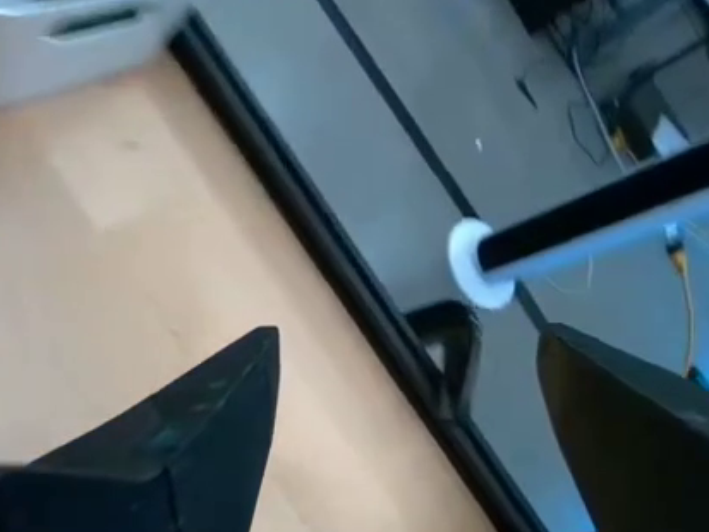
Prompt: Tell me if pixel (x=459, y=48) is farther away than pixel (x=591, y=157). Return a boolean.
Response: false

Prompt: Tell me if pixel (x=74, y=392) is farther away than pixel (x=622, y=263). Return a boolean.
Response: false

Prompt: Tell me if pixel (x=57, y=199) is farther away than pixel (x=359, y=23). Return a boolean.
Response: false

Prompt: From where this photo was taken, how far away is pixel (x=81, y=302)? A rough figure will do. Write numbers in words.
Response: one foot

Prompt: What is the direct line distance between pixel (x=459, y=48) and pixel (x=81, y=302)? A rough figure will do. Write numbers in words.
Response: seven feet

